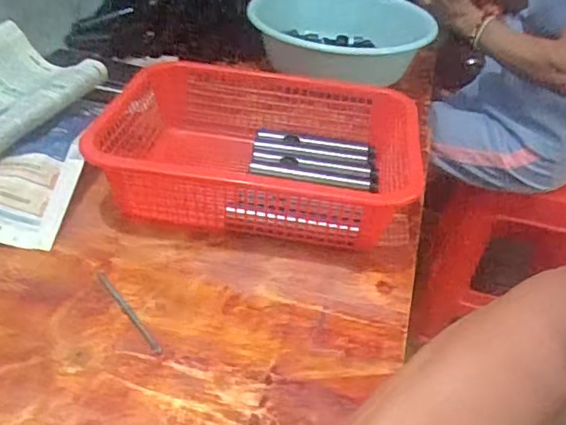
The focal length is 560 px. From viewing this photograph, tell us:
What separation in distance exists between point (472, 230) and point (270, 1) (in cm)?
60.2

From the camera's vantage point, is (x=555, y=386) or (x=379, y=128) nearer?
(x=555, y=386)

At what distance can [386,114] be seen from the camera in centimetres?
68.3

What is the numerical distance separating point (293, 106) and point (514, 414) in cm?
47.8

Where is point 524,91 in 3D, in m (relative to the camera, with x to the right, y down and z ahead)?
(0.419, -0.209, 0.965)

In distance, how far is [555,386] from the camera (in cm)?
31.0

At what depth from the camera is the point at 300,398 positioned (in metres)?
0.437

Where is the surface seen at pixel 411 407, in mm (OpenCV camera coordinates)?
(74, 113, 320)

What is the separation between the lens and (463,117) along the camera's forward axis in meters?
1.018

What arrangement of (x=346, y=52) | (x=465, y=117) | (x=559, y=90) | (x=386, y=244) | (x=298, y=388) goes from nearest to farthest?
(x=298, y=388), (x=386, y=244), (x=346, y=52), (x=559, y=90), (x=465, y=117)

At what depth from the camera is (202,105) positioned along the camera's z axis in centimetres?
71.6

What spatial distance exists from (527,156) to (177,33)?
0.664 metres

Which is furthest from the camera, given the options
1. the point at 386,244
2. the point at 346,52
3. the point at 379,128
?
the point at 346,52

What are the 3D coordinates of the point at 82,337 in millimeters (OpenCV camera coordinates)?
(-168, 105, 466)

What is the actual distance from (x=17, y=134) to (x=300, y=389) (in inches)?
15.82

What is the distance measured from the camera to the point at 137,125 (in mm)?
684

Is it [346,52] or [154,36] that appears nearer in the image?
[346,52]

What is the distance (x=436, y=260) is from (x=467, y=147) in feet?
0.928

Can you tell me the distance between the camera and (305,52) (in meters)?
0.793

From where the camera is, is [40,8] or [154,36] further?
[154,36]

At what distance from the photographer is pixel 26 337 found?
1.510 ft

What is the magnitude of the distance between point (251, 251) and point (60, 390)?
0.218 meters

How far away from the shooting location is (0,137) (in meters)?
0.578
